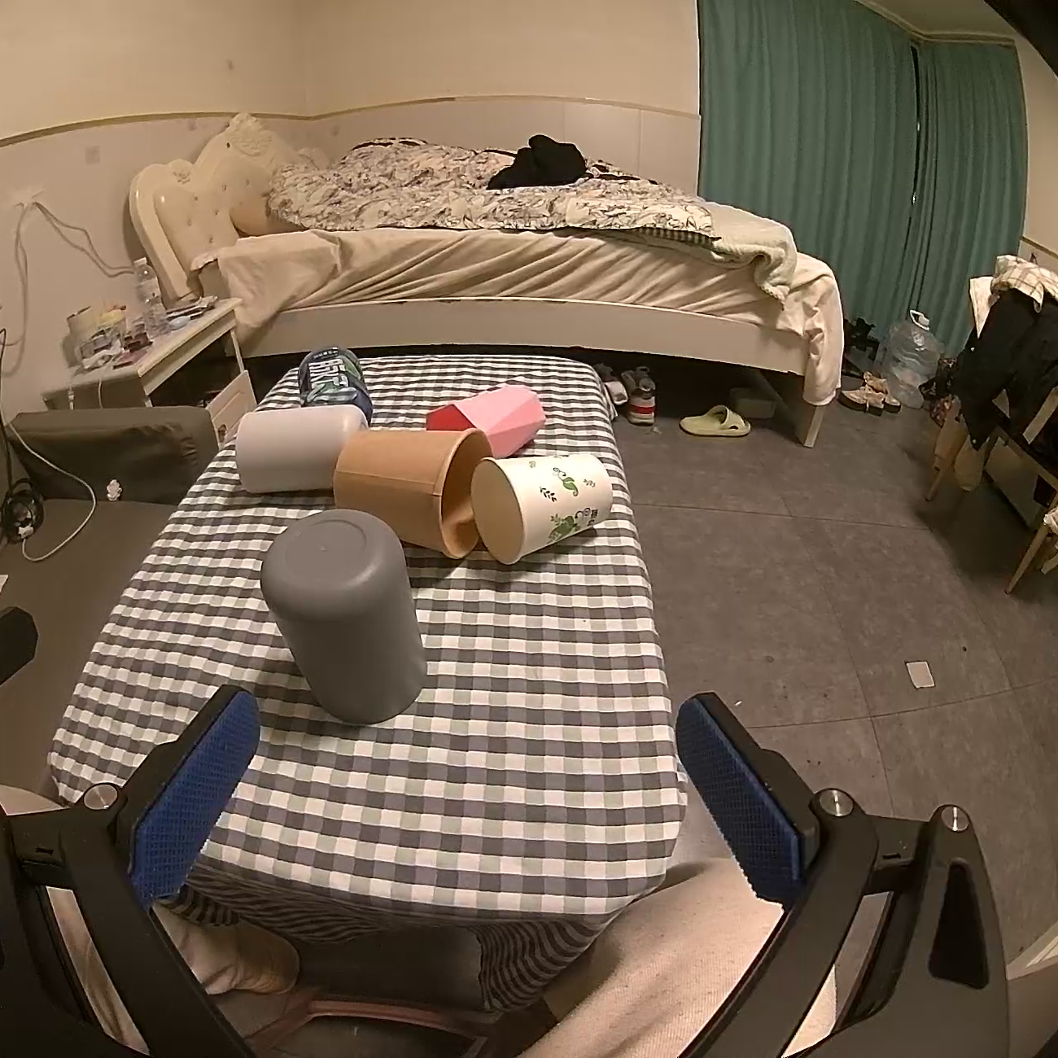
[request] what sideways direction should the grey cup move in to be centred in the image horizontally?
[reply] right
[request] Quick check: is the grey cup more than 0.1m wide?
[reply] no
